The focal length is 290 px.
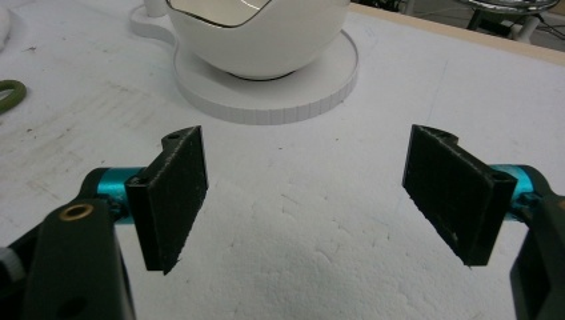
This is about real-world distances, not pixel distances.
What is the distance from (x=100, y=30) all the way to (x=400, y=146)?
1.080 ft

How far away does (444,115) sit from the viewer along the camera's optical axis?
0.23m

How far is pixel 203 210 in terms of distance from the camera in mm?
173

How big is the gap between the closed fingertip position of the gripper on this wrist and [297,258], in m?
0.06

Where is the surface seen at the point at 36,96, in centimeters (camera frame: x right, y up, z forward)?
(-20.5, 5.2, 24.0)

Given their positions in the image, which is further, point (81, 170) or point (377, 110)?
point (377, 110)

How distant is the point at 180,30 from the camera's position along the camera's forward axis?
0.643ft

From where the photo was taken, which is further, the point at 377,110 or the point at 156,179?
the point at 377,110

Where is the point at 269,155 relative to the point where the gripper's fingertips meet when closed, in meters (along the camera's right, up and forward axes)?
(-0.017, 0.009, 0.088)

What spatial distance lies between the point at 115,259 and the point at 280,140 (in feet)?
0.53

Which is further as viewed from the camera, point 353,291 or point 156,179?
point 353,291

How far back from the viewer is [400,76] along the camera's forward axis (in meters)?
0.26

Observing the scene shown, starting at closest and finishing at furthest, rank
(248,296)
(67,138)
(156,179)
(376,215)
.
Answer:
(156,179)
(248,296)
(376,215)
(67,138)

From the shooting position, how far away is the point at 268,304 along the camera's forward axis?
140 mm

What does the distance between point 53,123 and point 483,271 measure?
30.1 centimetres

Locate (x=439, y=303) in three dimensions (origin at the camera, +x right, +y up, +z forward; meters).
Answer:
(0.077, -0.070, 0.141)

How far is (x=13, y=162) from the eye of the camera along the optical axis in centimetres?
19.5

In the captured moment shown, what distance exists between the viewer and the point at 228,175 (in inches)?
7.45

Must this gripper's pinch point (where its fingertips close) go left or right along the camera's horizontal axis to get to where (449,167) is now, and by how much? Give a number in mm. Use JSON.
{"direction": "right", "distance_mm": 41}

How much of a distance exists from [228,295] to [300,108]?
0.14 metres

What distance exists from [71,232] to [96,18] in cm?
36.7

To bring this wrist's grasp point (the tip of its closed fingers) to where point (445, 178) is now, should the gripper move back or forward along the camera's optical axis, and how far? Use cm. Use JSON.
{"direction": "back", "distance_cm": 2.5}

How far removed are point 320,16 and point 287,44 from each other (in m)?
0.03

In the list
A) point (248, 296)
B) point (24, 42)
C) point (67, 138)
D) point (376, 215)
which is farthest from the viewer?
point (24, 42)

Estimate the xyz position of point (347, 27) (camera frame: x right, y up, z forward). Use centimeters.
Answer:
(7.2, 14.6, 31.9)

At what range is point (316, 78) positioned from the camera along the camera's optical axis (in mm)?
238

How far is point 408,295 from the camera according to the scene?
14.3 cm
